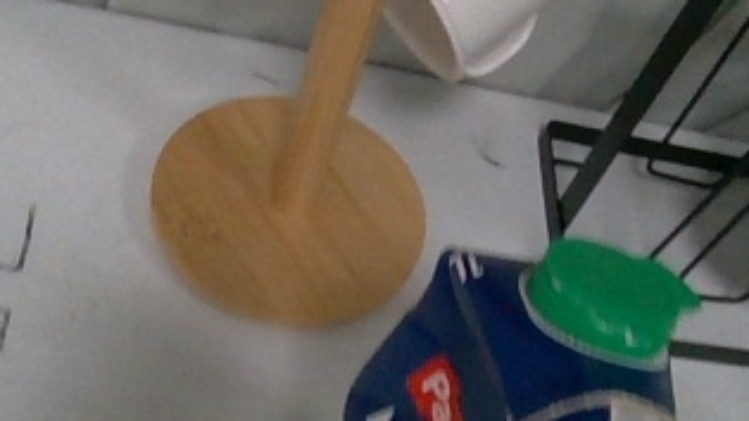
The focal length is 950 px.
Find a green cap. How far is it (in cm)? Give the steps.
Position in the image: (614, 300)
Endpoints: (531, 275), (677, 321)
Size in the image = √((677 - 531)² + (321 - 275)²) = 153 px
True size ≈ 3.0 cm
Depth = focal length × true size / size in the image = 950 × 3.0 / 153 = 18.6 cm
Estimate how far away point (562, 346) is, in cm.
18.2
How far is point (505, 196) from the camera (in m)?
0.478
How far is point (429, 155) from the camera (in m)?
0.482
